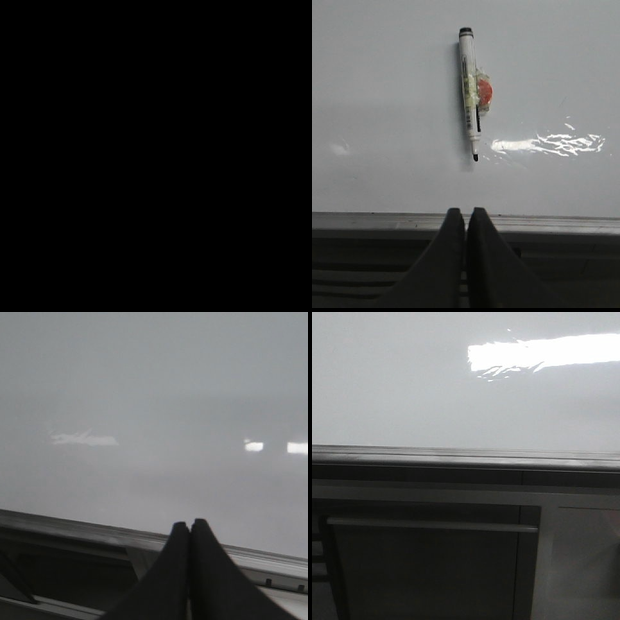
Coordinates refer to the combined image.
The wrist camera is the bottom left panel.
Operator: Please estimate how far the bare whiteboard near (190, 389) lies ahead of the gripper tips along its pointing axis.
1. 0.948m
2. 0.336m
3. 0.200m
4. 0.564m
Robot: 3
